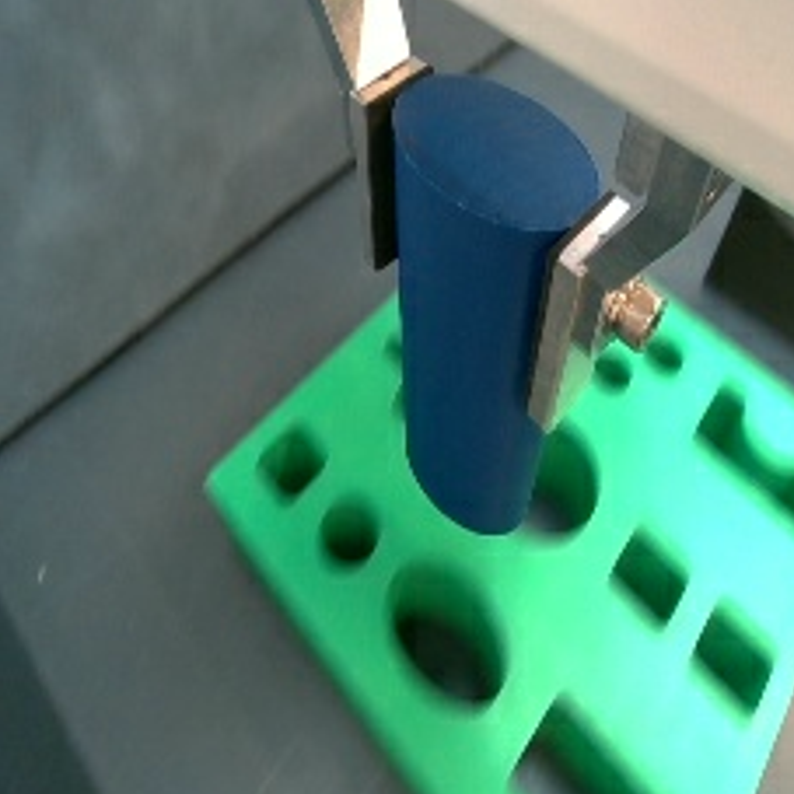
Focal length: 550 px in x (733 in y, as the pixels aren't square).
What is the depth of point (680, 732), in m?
0.207
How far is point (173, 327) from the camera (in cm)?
35.5
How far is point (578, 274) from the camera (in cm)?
11.2
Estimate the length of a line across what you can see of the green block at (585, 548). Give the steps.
Real span ≈ 23.3 cm
Edge pixels: (388, 746), (762, 372)
Apparent span = √((762 - 388)² + (746 - 372)²) = 529 px
